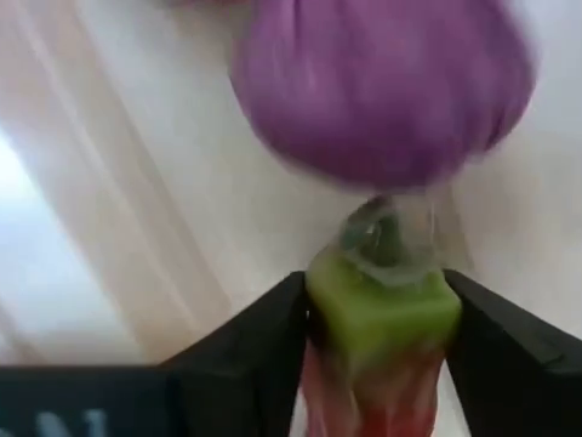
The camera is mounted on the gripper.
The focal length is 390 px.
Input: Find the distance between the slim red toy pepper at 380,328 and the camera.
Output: 8.1 cm
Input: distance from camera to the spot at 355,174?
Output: 7.9 cm
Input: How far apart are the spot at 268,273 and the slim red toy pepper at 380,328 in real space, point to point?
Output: 3.9 cm
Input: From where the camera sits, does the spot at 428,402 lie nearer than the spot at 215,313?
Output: yes
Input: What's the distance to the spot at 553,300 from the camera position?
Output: 9.6 cm
